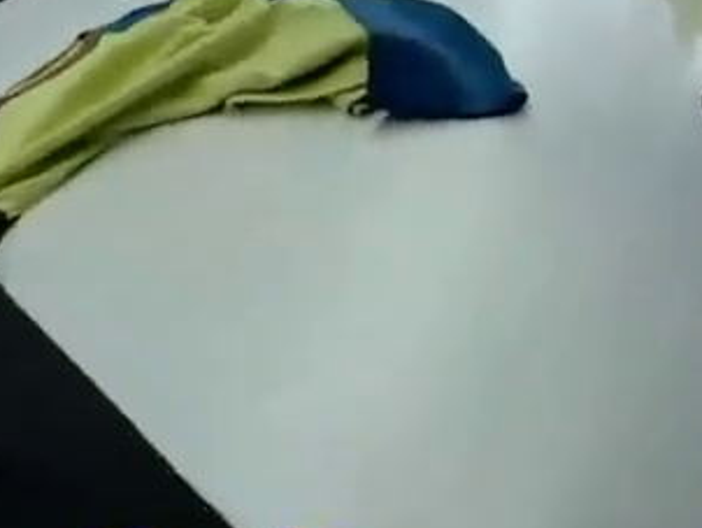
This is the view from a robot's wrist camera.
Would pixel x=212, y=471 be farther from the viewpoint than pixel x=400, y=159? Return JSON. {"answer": false}
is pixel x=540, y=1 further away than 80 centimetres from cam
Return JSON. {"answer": false}
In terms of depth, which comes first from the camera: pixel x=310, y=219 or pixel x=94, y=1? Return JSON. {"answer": "pixel x=310, y=219"}
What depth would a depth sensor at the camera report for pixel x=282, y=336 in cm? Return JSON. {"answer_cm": 16.2}
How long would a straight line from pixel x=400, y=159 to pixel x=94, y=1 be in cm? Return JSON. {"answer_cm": 53.6}
